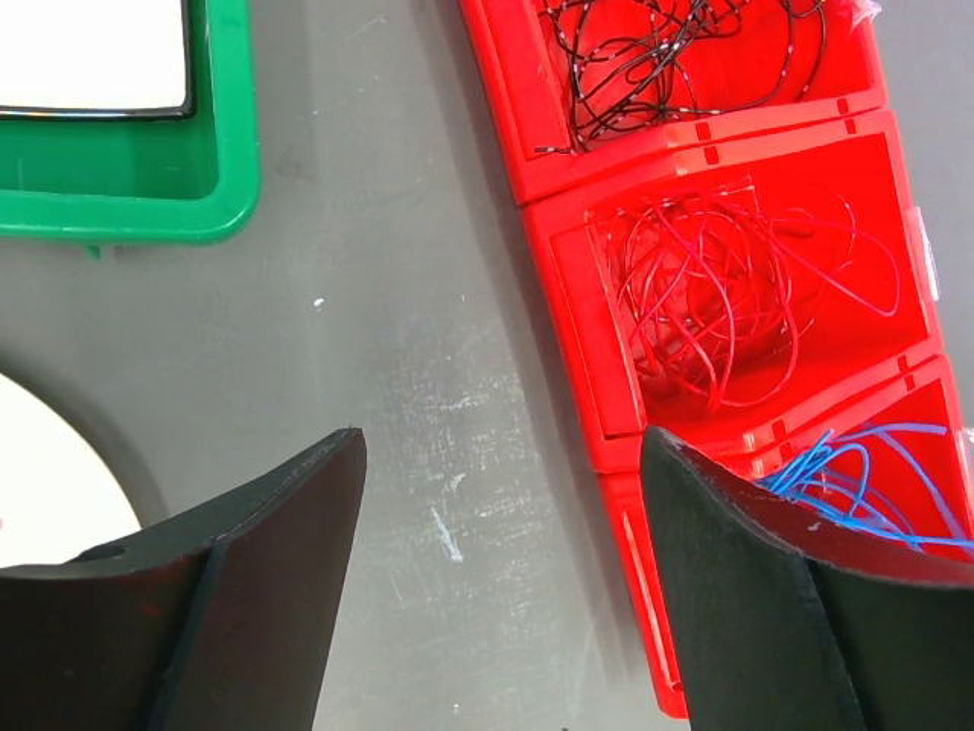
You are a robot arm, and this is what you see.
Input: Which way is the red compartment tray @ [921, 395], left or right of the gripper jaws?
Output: right
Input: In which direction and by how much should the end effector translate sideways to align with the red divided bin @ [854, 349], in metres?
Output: right: 0.180
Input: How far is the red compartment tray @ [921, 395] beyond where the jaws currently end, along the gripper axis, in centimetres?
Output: 9.4
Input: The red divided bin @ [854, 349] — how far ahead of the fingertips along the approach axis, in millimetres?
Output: 119
